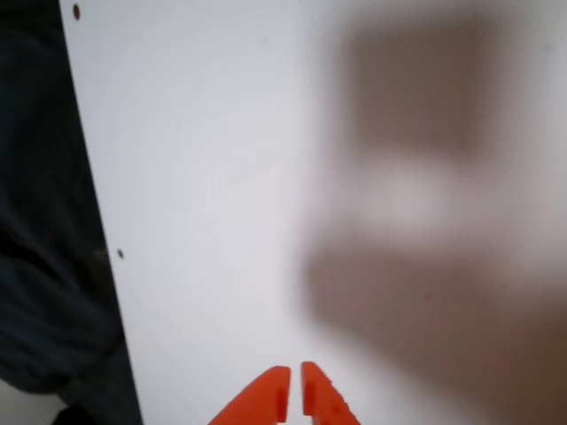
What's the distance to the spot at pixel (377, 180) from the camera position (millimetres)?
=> approx. 94 millimetres
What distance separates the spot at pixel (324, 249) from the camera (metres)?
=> approx. 0.114 metres
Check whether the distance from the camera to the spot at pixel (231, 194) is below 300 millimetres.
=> yes
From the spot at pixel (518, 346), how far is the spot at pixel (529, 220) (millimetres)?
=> approx. 40 millimetres
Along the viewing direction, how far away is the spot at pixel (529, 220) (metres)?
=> approx. 0.078 metres
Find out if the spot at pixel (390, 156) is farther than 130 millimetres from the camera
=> no
